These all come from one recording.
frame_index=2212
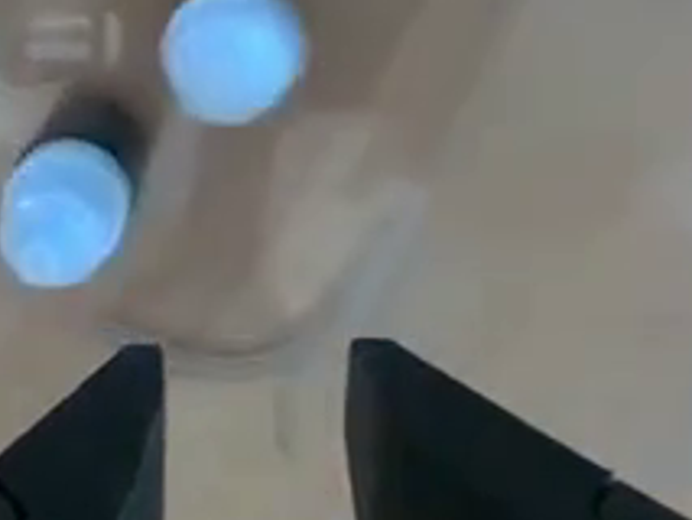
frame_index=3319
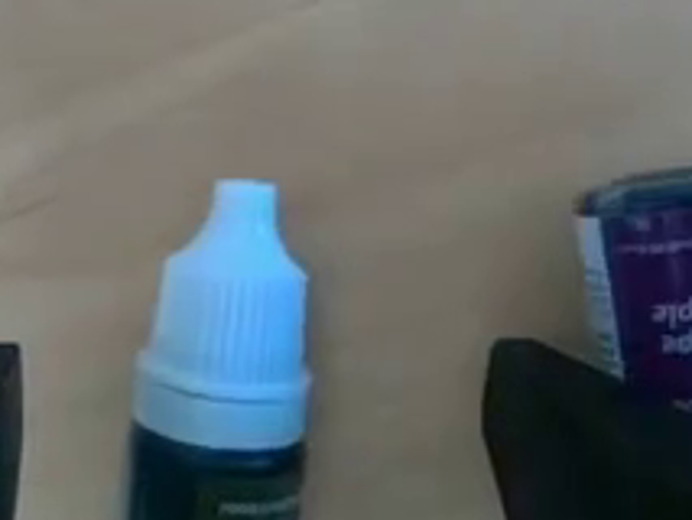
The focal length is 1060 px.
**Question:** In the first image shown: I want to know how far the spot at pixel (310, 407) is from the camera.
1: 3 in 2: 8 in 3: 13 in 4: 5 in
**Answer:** 2

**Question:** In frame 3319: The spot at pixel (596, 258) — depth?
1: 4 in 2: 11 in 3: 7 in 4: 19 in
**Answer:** 1

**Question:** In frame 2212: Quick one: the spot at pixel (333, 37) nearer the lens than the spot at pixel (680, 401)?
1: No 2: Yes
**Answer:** 2

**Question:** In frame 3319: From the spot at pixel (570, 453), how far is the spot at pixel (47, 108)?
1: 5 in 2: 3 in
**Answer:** 2

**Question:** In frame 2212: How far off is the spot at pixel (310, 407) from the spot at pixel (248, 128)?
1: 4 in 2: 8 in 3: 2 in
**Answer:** 3

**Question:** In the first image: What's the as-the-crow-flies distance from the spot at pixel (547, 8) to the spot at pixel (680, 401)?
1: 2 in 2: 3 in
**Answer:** 2

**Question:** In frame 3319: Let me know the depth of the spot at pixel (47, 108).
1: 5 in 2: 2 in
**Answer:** 1

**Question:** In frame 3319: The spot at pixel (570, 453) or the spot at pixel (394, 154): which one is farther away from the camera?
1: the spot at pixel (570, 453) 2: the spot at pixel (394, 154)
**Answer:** 2

